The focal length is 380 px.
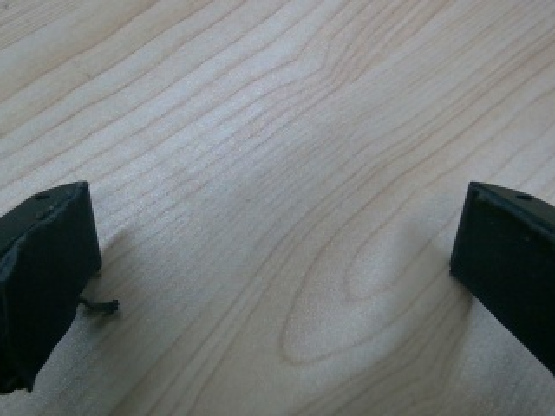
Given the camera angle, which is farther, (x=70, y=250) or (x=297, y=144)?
(x=297, y=144)

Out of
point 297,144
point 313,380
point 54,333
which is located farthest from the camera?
point 297,144

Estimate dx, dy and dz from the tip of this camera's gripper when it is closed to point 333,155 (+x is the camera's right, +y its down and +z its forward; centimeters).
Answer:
(1.5, -1.7, -0.2)

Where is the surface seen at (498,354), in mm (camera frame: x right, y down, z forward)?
(52, 35, 93)

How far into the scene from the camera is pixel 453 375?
90 millimetres

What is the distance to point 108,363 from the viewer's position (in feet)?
0.277

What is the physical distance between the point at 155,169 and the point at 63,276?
4.3 cm

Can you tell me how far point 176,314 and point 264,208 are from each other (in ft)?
0.116

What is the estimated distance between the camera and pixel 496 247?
0.257 ft

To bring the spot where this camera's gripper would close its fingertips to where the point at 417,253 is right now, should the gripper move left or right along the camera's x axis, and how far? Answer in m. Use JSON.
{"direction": "right", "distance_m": 0.035}

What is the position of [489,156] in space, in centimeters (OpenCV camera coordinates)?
(6.2, -1.5, 11.4)

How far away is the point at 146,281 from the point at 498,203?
0.080 metres

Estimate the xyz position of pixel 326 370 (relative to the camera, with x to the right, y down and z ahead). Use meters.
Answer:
(0.011, 0.038, 0.088)

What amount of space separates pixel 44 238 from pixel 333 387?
69mm

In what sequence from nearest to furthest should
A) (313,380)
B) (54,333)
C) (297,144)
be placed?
1. (54,333)
2. (313,380)
3. (297,144)

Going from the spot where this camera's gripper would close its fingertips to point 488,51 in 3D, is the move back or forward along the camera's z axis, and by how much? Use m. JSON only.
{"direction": "forward", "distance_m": 0.019}

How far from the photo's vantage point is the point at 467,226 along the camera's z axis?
0.280 ft

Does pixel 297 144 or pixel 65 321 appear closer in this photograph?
pixel 65 321

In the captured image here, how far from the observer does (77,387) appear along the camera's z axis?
0.269 feet

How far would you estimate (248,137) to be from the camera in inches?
4.35

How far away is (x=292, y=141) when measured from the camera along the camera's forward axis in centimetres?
11.1

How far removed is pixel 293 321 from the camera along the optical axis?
9.2cm

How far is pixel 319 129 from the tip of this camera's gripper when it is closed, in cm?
2.8

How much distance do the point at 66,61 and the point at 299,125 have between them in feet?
0.256

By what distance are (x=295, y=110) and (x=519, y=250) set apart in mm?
69

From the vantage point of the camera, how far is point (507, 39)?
0.438ft
